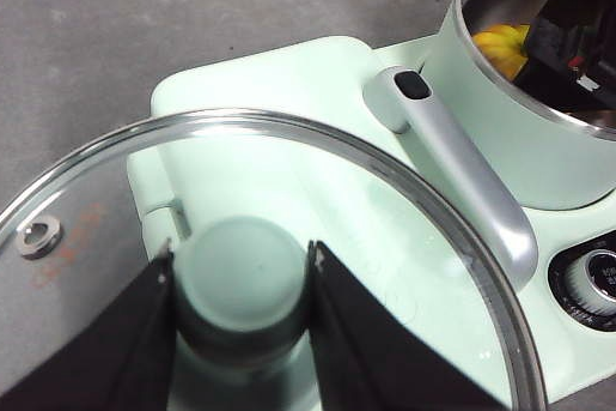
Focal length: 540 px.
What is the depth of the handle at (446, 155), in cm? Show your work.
True size: about 13.4 cm
Edge pixels: (380, 73), (535, 266)
Size in pixels = sqrt((535 - 380)^2 + (266 - 73)^2) = 248 px
Distance = focal length * true size / size in pixels = 540 * 13.4 / 248 = 29.2 cm
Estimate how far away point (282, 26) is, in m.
0.522
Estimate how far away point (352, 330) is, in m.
0.082
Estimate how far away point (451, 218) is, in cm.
17.0
